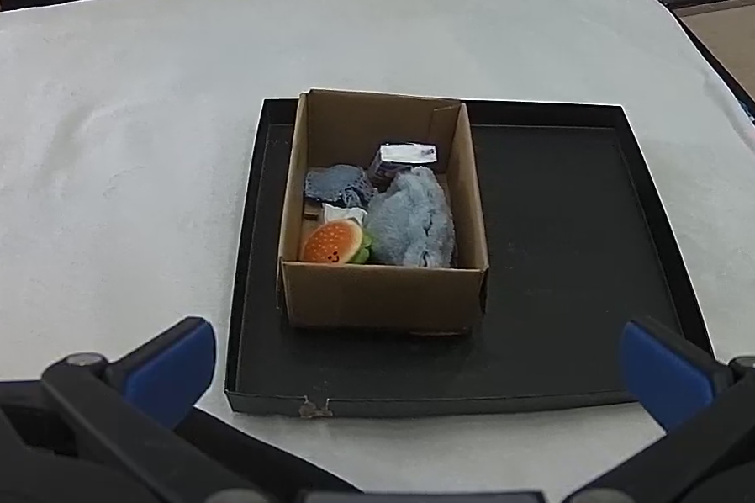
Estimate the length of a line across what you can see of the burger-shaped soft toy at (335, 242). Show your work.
Actual span ~ 5.5 cm
Edge pixels: (305, 242), (370, 242)
Apparent span = 370 - 305 = 65 px
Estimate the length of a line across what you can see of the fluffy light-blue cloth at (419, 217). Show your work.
Actual span ~ 7.1 cm
Edge pixels: (367, 217), (451, 217)
Apparent span = 451 - 367 = 84 px
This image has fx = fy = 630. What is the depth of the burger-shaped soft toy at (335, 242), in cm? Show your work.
Depth = focal length * actual span / apparent span = 630 * 5.5 / 65 = 53.3 cm
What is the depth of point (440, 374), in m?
0.488
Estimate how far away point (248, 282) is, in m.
0.527
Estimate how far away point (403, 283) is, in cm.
44.4
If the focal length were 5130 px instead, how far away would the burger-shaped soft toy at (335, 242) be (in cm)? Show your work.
Depth = focal length * actual span / apparent span = 5130 * 5.5 / 65 = 434.1 cm
